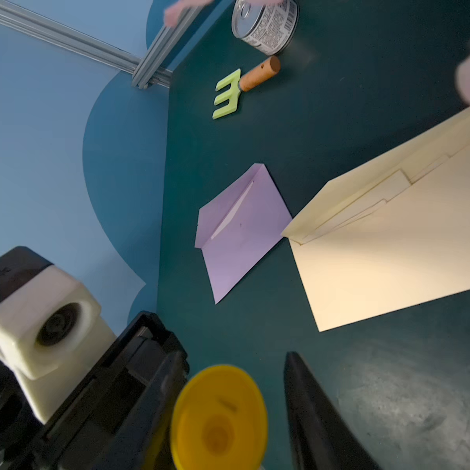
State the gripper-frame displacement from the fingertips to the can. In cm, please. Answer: Head 3.8 cm right, 14.9 cm up and 36.1 cm forward.
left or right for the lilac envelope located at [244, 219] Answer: From what I can see, right.
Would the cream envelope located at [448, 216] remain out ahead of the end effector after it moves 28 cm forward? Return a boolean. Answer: False
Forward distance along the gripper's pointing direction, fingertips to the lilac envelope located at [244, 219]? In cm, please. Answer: 32.3 cm in the pointing direction.
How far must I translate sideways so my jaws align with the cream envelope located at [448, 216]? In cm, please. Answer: 17.5 cm right, approximately.
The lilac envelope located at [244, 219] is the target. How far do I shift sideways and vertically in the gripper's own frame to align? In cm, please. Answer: In the tool frame, pointing the fingers straight at the lilac envelope located at [244, 219] calls for a shift of 1.9 cm right and 10.3 cm down.
